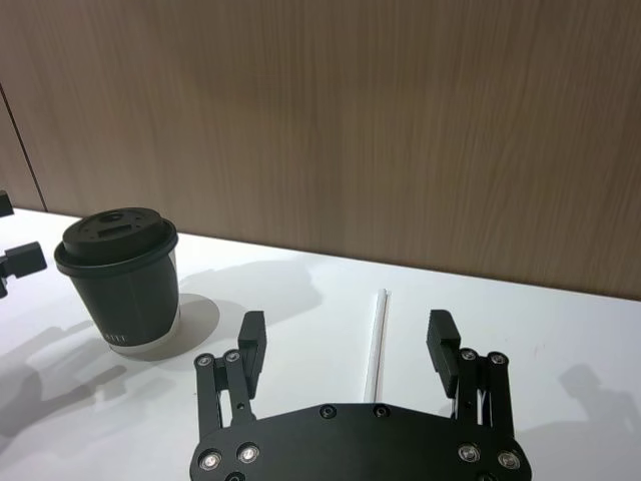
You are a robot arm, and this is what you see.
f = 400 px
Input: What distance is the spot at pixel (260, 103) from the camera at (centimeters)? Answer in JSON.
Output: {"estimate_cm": 43.0}
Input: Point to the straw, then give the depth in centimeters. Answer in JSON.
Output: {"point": [380, 336], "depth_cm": 36.0}
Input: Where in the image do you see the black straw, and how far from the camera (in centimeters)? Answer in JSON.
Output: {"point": null, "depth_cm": null}
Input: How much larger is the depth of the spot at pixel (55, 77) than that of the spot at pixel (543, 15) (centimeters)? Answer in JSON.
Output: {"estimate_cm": 19.2}
